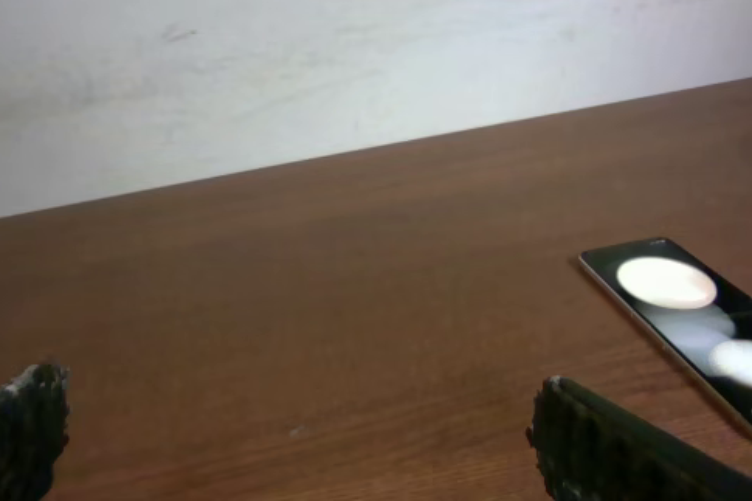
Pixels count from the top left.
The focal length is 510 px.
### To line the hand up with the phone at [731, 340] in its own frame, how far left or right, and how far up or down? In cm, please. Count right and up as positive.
[+25.2, -12.1]

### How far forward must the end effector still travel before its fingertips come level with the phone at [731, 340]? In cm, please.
16.5

